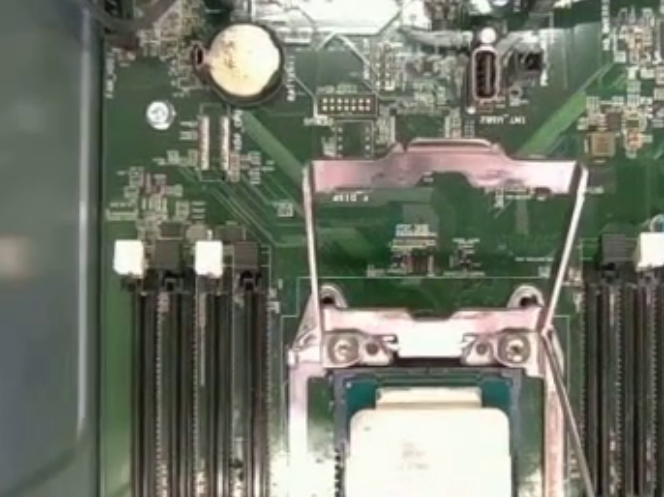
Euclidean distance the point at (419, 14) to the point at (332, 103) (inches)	1.4
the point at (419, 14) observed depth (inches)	8.4
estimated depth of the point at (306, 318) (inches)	8.3
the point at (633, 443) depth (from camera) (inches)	8.2
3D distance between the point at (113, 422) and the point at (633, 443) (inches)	5.6
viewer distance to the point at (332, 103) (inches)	8.4
